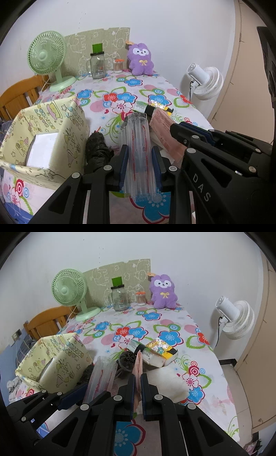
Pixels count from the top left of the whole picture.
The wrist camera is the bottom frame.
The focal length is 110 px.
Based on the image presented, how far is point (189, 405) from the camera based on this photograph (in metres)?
0.066

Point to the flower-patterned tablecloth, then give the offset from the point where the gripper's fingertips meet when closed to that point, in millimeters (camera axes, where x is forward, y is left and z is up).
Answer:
(172,328), offset (227, -125, 112)

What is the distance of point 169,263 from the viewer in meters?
0.446

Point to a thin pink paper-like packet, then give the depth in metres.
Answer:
[138, 364], 0.152 metres

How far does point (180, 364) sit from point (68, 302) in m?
0.580

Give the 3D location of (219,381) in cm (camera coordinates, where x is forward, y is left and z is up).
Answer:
(18.1, -18.6, -7.2)

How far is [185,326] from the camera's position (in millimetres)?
361

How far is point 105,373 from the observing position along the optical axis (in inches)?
5.28

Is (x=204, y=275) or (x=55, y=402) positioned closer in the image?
(x=55, y=402)

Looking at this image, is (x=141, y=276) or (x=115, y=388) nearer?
(x=115, y=388)

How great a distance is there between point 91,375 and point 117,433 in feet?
0.376

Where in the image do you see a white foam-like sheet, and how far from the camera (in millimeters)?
(165,380), 172 millimeters

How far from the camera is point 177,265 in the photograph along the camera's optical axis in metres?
0.447

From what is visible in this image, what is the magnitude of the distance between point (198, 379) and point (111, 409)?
20.5 centimetres

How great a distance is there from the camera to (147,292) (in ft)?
1.937

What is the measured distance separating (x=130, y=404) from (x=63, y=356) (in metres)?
0.175

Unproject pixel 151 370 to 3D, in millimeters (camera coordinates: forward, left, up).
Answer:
(206, -28, -40)

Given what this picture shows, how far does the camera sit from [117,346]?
12.44 inches

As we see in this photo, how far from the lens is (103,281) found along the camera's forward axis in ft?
1.799

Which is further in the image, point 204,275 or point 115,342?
point 204,275
